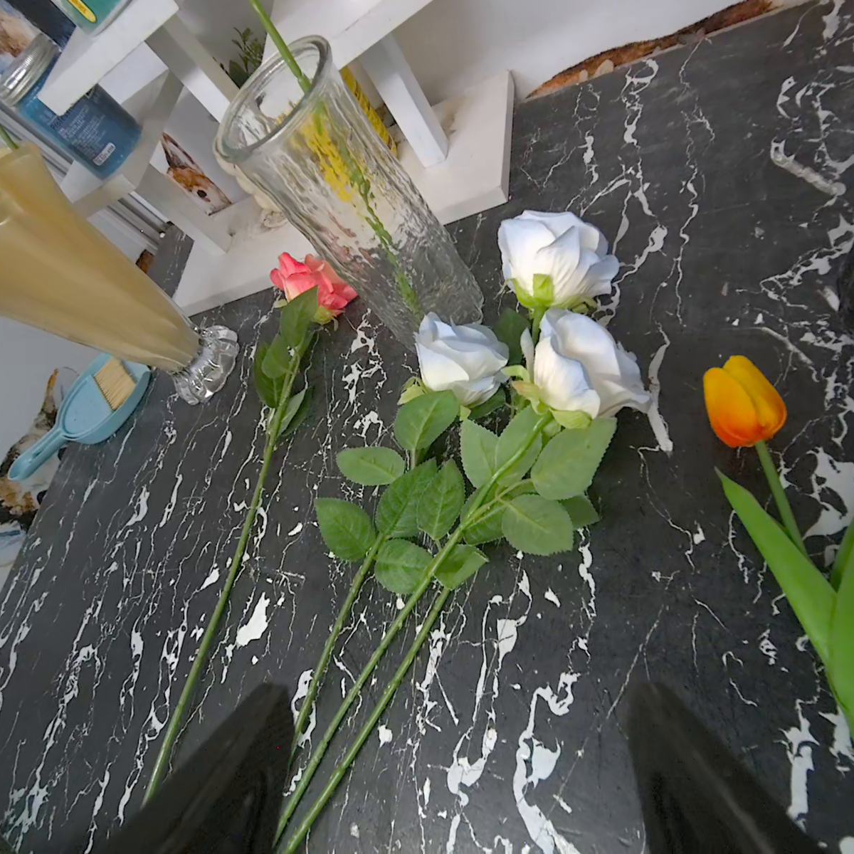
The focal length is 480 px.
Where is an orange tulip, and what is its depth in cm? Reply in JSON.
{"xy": [744, 401], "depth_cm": 24.3}
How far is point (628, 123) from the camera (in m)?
0.393
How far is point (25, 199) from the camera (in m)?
0.362
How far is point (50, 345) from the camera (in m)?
0.709
